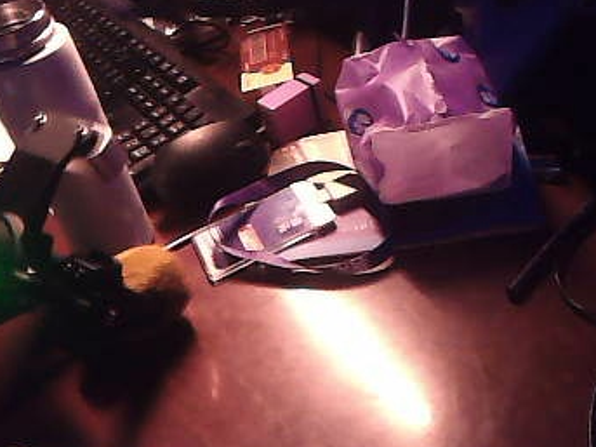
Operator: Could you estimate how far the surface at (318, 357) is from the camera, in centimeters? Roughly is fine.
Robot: 52 centimeters
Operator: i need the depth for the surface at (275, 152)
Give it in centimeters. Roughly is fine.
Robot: 70 centimeters
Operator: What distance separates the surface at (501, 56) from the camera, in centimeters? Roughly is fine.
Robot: 70 centimeters
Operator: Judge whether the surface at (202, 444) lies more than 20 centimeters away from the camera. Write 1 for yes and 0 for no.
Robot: 1
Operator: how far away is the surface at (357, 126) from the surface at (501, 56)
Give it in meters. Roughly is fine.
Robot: 0.18 meters
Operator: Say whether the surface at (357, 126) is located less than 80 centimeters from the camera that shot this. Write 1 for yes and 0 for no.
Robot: 1
